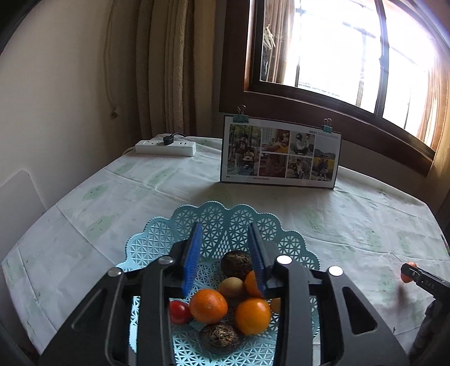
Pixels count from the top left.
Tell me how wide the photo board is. about 13.9 centimetres
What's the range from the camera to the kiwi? about 16.3 centimetres
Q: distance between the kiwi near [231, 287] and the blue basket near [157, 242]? about 10.3 centimetres
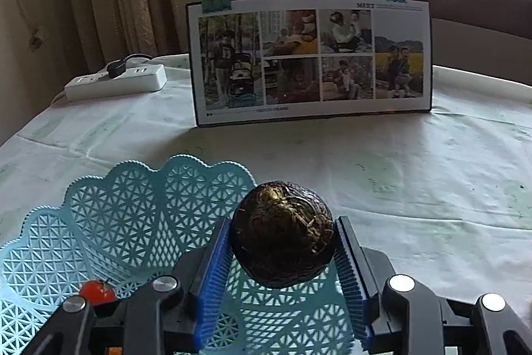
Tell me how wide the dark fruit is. about 3.9 centimetres
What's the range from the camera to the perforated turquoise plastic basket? about 20.4 centimetres
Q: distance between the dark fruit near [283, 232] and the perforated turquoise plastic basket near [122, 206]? about 15.6 centimetres
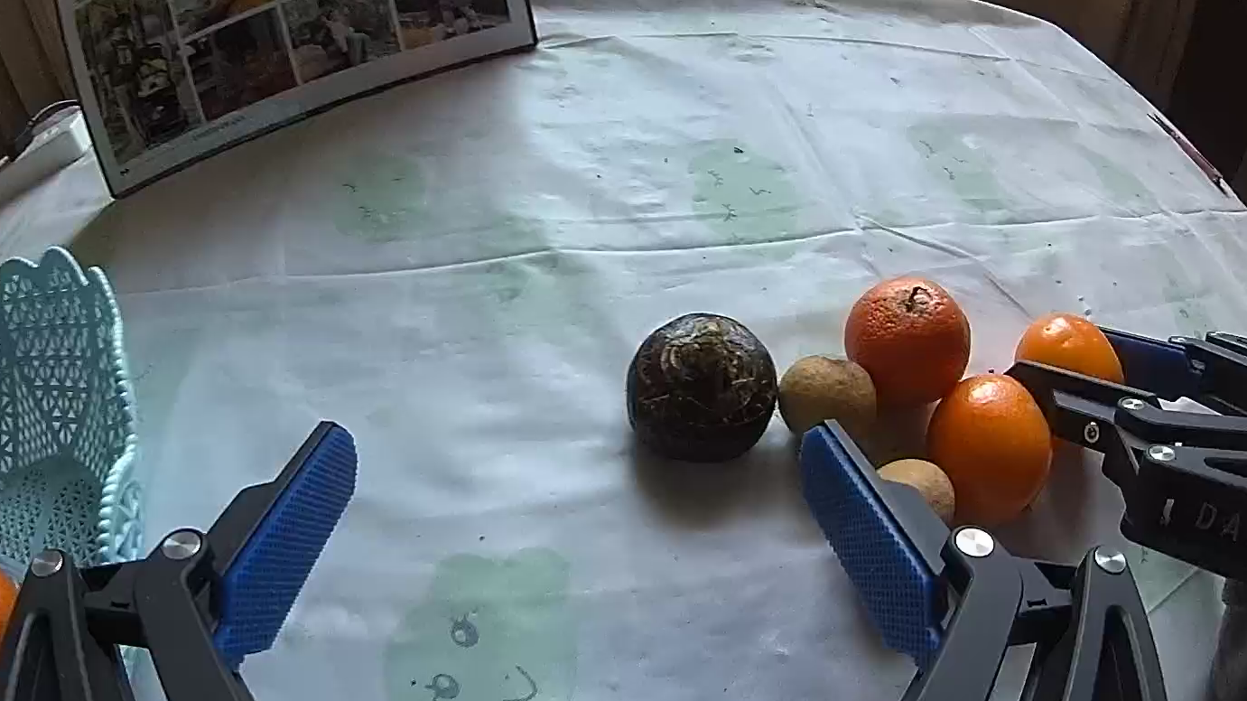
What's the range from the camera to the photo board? about 26.6 centimetres
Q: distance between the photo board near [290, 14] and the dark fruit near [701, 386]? about 29.5 centimetres
